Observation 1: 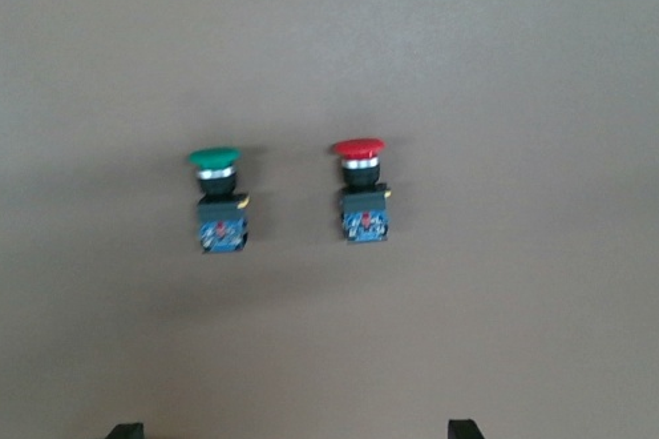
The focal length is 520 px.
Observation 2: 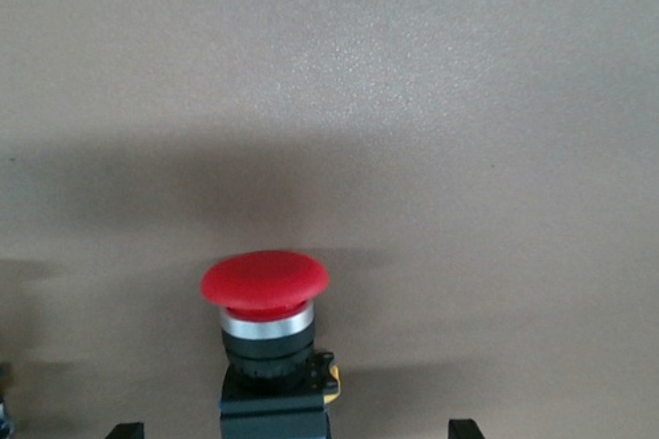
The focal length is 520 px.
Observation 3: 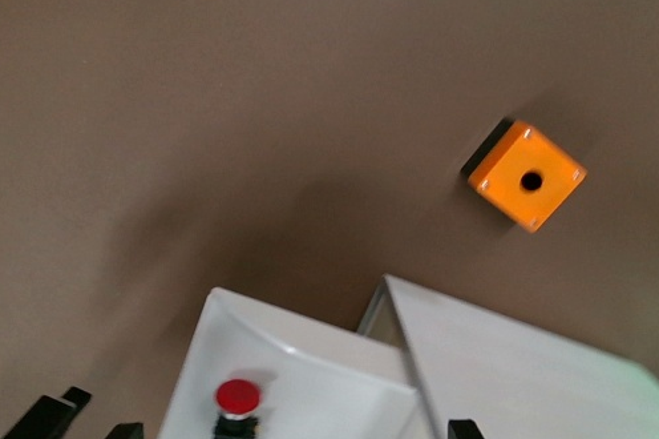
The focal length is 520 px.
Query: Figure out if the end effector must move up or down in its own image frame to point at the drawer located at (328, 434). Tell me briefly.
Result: Looks like down.
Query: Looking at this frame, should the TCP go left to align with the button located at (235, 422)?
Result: Yes.
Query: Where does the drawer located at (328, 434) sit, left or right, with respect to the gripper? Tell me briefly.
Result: Confirmed: right.
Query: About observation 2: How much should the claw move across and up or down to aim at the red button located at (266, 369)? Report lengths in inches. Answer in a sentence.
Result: Shift 0.4 inches to the left and 0.9 inches up.
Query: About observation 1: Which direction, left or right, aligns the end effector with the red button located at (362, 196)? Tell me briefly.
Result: The red button located at (362, 196)? right.
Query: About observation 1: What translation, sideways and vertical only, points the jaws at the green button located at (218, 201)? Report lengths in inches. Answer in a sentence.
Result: Shift it 2.9 inches to the left and 2.5 inches up.
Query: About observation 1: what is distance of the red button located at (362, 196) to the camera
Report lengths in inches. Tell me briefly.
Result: 15.5 inches from the camera.
